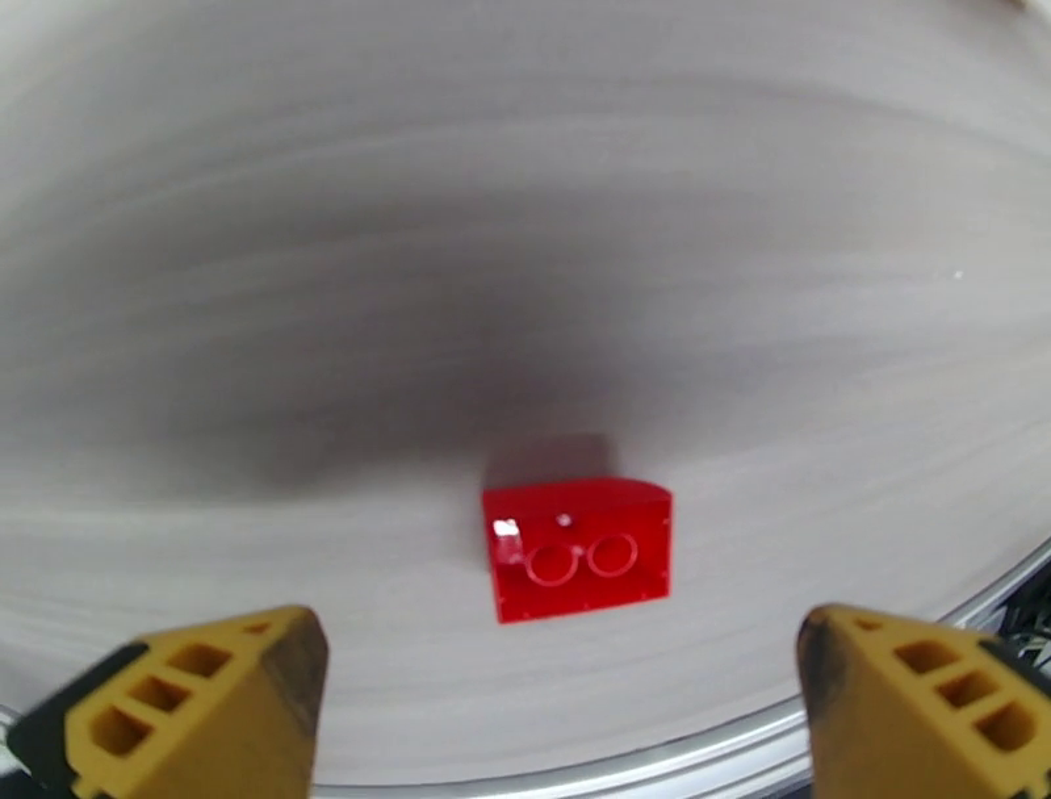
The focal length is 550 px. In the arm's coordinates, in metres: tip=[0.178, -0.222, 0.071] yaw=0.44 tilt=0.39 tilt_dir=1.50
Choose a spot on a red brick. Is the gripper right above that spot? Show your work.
Red brick: pixel (578, 551)
Going straight down, the gripper lands at: (526, 554)
Offset right in the picture ≈ 0.014 m
Offset up in the picture ≈ -0.001 m
Picture right, in the arm's axes = (cos(yaw), sin(yaw)) = (cos(0.44), sin(0.44)) = (0.905, 0.426)
Picture up, in the arm's axes = (-sin(yaw), cos(yaw)) = (-0.426, 0.905)
Move = offset right × picture right + offset up × picture up = 0.014 × (0.905, 0.426) + (-0.001) × (-0.426, 0.905) = (0.013, 0.005) m
New position = tip + move = (0.178, -0.222) + (0.013, 0.005) = (0.191, -0.217) m
Distance to move = √(0.013² + 0.005²) = 0.014 m
Lined up (within 0.02 m)? 0.014 < 0.02, so yes
